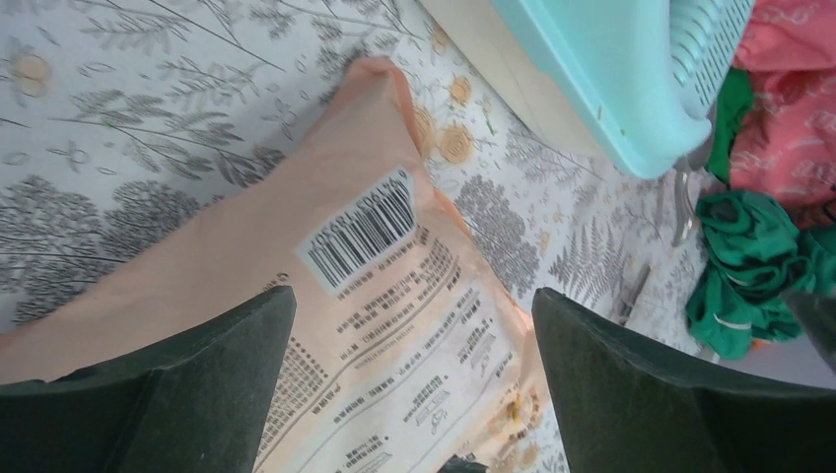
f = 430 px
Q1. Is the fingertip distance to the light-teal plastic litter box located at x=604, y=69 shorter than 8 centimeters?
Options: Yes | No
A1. No

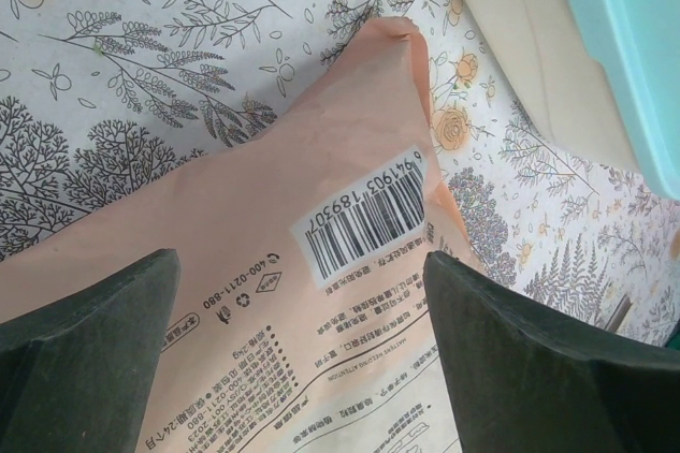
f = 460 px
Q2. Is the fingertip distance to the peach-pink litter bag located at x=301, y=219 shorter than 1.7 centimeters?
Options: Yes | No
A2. No

